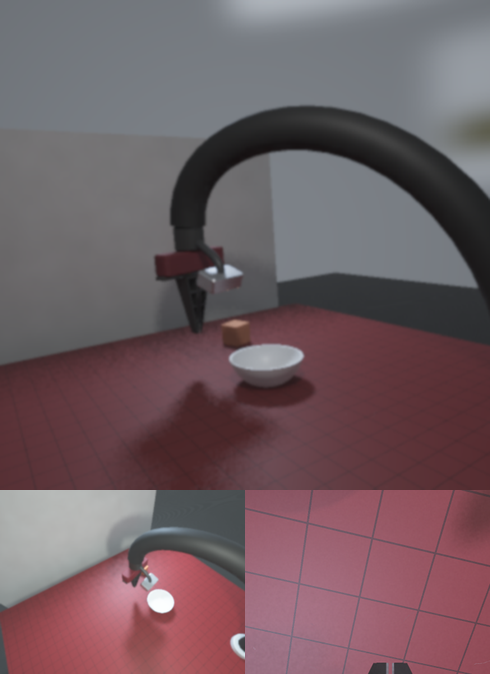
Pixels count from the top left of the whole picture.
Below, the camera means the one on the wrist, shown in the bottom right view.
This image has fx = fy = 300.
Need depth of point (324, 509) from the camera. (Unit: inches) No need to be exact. Approx. 6 in
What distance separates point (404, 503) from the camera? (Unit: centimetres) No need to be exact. Approx. 14 cm
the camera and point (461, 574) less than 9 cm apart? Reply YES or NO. NO
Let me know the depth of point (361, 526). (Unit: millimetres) Approx. 149 mm
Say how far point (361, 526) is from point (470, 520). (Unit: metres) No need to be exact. Approx. 0.05 m
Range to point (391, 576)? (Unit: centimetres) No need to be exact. Approx. 16 cm
